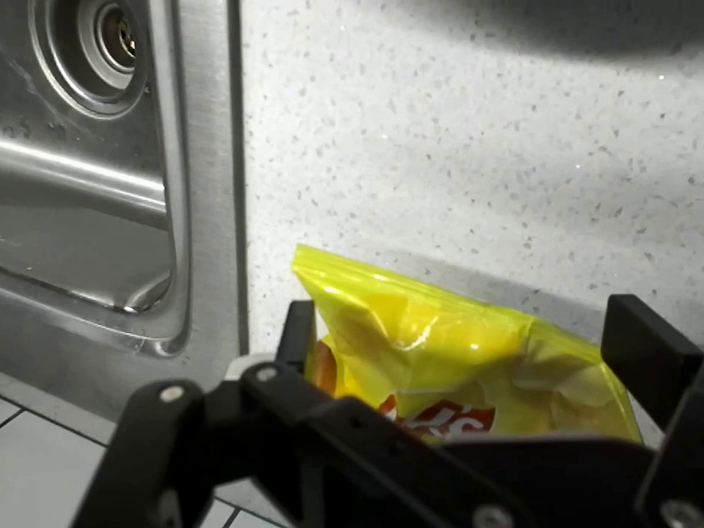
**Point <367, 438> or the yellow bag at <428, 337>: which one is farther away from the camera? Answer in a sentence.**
Seen from the camera, of point <367, 438> and the yellow bag at <428, 337> the further one is the yellow bag at <428, 337>.

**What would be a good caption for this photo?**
A robotic gripper closes in on a yellow snack bag beside a metal sink.

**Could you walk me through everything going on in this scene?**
A black gripper reaches in from the bottom of the view, with its two jaws on either side of a shiny yellow snack bag. The bag is by a pale speckled countertop, next to a stainless steel sink with a round drain. Some white tiles with dark lines between them show in the lower left corner.

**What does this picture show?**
It shows a yellow snack bag between the black jaws of a gripper, with a speckled white counter and a steel sink nearby.

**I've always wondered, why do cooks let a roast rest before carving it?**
Resting helps the meat hold on to its juices when it's sliced.

